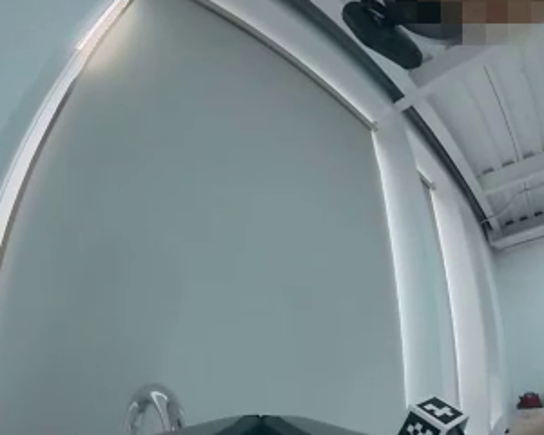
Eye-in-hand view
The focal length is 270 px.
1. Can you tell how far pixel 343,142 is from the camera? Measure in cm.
148.8
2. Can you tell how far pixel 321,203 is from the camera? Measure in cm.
110.5
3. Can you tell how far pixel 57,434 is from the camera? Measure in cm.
30.5
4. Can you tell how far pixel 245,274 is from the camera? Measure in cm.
72.5
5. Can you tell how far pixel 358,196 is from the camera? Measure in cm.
135.4
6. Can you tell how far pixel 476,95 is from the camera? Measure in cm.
190.4
